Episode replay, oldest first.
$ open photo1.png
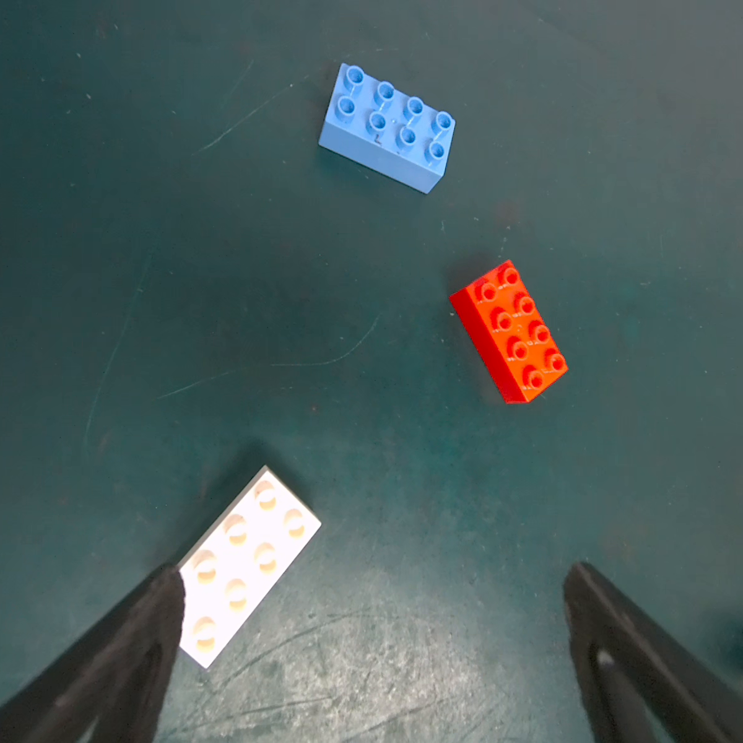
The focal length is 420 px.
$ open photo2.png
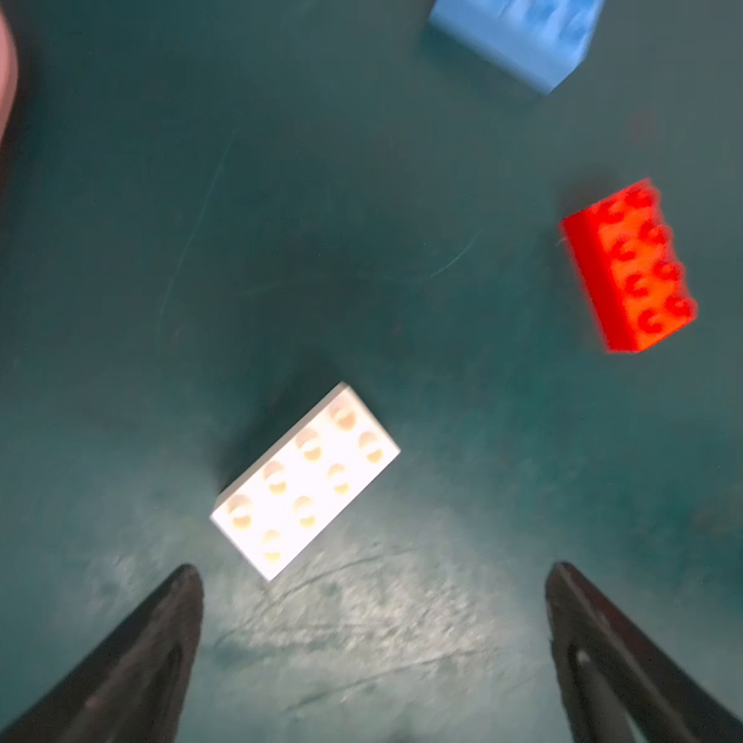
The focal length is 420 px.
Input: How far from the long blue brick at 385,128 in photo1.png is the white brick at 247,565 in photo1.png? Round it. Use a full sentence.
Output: From the white brick at 247,565 in photo1.png to the long blue brick at 385,128 in photo1.png it is 0.19 meters.
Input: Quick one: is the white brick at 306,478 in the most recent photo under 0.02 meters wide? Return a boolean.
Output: false
